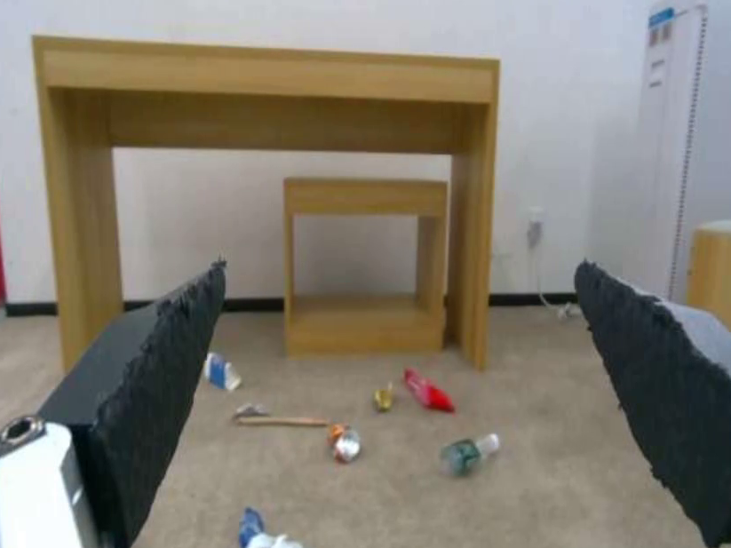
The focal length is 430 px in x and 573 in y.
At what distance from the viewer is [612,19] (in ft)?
6.526

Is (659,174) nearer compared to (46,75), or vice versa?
(46,75)

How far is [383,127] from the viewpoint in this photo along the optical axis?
1.653 m

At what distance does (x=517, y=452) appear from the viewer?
1050 millimetres

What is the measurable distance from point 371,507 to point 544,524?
1.139 feet

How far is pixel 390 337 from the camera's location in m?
1.565

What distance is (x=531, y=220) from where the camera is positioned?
208.2cm

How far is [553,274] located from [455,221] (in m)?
0.772

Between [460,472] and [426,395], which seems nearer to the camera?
[460,472]

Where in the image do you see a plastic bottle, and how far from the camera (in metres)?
[466,454], 0.954 metres

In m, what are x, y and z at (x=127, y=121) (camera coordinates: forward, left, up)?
(1.549, 0.867, 0.416)

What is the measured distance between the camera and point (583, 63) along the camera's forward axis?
200.1 centimetres

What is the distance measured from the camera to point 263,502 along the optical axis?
882 mm

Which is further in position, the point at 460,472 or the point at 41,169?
the point at 41,169

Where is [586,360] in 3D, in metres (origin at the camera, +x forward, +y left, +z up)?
(1.561, -0.817, -0.240)

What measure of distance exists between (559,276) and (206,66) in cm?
175.6

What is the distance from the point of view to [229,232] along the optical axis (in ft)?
6.287

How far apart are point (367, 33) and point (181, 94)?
0.804 metres
